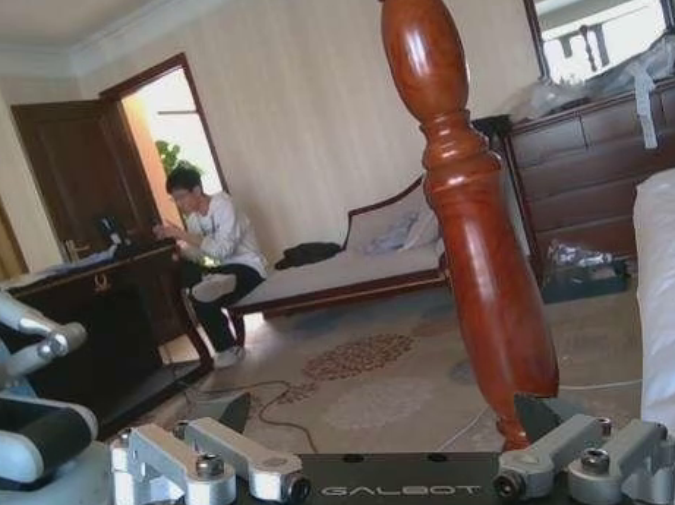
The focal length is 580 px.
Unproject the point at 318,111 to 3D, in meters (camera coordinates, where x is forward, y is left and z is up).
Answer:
(4.018, 0.129, 0.966)

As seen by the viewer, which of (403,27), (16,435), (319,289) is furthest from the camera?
(319,289)

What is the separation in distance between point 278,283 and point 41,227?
1958mm

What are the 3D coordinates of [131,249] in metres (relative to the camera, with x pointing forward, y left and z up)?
(3.153, 1.115, 0.014)

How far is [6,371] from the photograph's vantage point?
203.2 centimetres

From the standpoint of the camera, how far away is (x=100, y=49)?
15.425ft

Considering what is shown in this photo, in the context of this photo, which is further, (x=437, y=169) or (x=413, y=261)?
(x=413, y=261)

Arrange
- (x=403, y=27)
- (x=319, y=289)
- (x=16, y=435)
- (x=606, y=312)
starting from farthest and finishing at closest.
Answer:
(x=319, y=289) > (x=606, y=312) > (x=16, y=435) > (x=403, y=27)

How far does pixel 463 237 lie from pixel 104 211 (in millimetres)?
4387

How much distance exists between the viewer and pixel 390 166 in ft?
12.744

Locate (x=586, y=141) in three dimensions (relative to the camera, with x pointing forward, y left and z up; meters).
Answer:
(2.906, -1.262, 0.563)

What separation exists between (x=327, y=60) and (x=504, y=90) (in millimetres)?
1194

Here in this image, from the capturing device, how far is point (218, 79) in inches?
169.30

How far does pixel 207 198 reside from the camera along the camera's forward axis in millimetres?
3525

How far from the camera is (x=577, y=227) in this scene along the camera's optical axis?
9.918ft

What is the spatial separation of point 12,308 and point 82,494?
2.194ft

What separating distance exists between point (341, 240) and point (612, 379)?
253.1cm

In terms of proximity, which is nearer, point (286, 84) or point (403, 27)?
point (403, 27)

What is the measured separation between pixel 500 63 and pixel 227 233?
6.296 ft

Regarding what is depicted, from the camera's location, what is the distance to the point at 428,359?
8.422 feet

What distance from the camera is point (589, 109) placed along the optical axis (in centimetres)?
286.5

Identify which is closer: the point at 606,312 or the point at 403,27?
the point at 403,27

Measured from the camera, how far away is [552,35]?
3.249m
